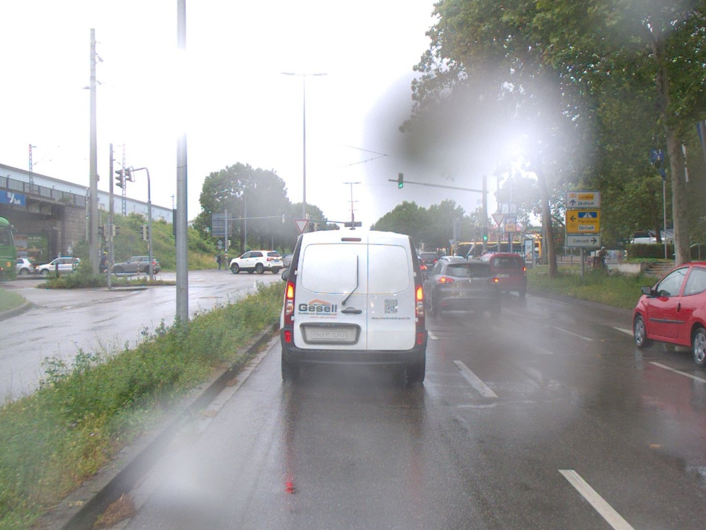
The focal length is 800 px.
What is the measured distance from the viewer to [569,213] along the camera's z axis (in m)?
33.3

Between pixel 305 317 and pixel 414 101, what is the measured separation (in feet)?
101

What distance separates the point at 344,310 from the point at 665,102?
17009 millimetres

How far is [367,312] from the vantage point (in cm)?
884

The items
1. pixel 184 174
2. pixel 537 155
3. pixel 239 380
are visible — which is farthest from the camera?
pixel 537 155

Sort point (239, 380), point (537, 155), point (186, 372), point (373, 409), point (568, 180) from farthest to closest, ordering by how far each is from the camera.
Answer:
point (568, 180) → point (537, 155) → point (239, 380) → point (373, 409) → point (186, 372)

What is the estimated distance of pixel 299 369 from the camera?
8.83m

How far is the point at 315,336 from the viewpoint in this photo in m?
8.83

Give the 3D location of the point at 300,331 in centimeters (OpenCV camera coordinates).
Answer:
(-59, 71, 889)

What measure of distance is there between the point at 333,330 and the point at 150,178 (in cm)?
3788

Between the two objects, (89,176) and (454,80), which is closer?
(454,80)

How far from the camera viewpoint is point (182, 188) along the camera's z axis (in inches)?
439

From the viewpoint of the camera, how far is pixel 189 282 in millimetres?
11205

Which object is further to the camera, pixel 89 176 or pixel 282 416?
pixel 89 176

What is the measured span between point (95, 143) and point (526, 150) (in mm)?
22496

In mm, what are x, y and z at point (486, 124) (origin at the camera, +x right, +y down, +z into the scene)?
(6030, -6067, 35749)

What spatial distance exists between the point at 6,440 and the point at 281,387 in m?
4.15

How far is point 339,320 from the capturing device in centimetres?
885

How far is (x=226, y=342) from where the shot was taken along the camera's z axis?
396 inches

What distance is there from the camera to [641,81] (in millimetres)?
23243

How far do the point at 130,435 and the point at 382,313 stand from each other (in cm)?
365

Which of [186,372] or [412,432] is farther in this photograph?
[412,432]

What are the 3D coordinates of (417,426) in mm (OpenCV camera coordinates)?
(708, 1694, 8787)
